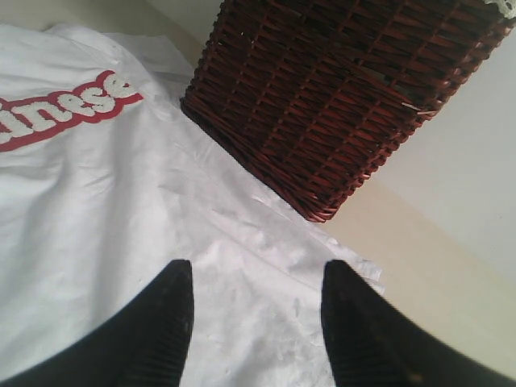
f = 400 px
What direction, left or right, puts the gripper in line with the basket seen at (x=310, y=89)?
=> Right.
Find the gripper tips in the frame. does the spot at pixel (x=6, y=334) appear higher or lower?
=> Lower.
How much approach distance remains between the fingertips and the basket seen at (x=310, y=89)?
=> 0.365 m.
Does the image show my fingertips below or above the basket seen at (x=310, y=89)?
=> Below.
